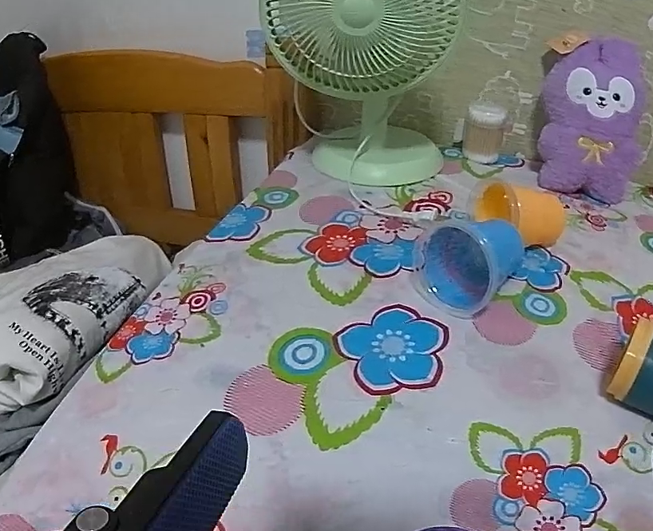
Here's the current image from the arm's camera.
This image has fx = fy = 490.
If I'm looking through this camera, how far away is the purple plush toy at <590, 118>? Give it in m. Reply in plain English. The camera is separated from the purple plush toy at <590, 118> by 0.523 m.
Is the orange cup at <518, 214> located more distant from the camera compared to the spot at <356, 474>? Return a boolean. True
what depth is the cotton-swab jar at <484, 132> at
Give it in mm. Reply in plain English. The camera is separated from the cotton-swab jar at <484, 132> by 632 mm.
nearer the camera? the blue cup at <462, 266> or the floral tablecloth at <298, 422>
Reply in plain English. Between the blue cup at <462, 266> and the floral tablecloth at <298, 422>, the one more in the foreground is the floral tablecloth.
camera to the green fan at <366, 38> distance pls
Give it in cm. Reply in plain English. In this image, the depth of the green fan at <366, 38> is roughly 45.9 cm.
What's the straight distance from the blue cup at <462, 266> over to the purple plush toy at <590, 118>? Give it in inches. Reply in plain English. The direct distance between the blue cup at <462, 266> and the purple plush toy at <590, 118> works out to 11.6 in.
